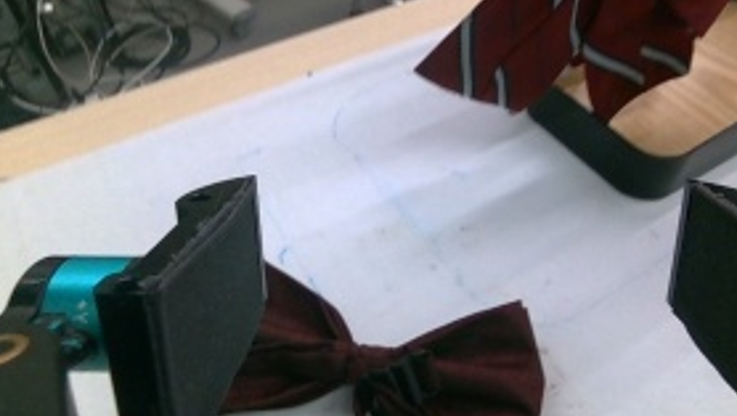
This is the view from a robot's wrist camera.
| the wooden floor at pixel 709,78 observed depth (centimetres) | 31.3 |
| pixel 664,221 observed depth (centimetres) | 26.0 |
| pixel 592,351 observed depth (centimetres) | 22.1 |
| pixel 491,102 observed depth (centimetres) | 25.9 |
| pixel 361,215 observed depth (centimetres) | 27.1 |
